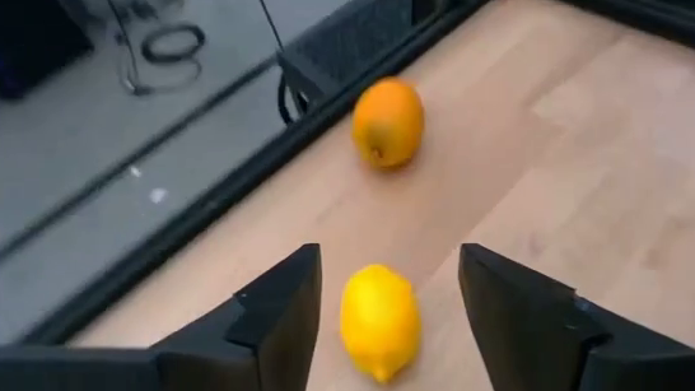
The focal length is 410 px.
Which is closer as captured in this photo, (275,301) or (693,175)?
(275,301)

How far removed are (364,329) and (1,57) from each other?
2351 millimetres

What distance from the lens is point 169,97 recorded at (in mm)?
1811

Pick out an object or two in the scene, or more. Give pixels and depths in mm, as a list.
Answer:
- orange [388,122]: 314 mm

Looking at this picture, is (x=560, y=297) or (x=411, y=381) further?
(x=411, y=381)

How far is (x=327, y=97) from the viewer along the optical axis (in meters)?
0.38

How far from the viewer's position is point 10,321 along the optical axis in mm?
1324

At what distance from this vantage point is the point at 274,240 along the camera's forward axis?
0.33 metres

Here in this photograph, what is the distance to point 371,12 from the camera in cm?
91.2

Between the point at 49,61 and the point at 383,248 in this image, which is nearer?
the point at 383,248

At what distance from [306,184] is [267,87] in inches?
58.59

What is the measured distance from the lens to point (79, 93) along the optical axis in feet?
6.33

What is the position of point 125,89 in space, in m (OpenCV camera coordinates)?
(-1.014, -0.483, 1.890)

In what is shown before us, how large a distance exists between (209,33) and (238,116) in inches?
25.47

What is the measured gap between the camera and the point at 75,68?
204.7 cm

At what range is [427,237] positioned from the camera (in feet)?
1.01

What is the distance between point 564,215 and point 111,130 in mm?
1875

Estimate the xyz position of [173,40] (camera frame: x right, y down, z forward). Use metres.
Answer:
(-0.862, -0.771, 2.053)
